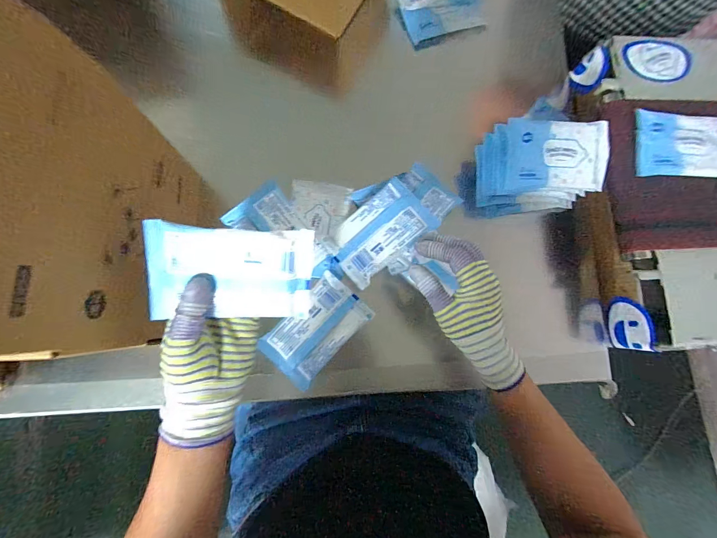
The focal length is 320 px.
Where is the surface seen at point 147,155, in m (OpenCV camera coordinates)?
(-0.217, -0.117, 0.331)

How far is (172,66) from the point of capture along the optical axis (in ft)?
2.958

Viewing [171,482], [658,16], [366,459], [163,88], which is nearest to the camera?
[171,482]

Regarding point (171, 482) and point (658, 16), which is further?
point (658, 16)

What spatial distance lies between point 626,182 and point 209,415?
2.281 ft

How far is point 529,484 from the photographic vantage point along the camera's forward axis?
0.359 m

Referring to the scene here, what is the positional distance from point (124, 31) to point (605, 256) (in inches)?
44.97

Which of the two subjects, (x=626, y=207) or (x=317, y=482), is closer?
(x=317, y=482)

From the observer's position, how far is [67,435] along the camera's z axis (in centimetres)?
146.1

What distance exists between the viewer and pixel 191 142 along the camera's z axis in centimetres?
103.9

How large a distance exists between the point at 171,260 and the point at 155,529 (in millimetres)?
222

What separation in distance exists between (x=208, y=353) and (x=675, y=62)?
719mm

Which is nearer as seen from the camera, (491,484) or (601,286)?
(601,286)

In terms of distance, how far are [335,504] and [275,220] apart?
0.365 meters

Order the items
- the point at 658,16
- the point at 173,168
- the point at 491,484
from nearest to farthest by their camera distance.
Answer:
the point at 173,168 < the point at 491,484 < the point at 658,16

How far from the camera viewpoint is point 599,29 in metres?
0.736

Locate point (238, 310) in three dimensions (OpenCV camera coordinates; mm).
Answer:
(-110, 38, 295)

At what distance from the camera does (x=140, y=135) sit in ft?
1.051

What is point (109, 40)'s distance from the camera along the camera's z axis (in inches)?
30.53

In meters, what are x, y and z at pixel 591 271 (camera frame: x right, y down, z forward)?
(0.358, 0.004, 0.493)

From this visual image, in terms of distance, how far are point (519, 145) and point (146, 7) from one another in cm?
97.7

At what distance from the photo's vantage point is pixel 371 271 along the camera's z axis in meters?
0.410

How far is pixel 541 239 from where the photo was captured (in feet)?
1.915
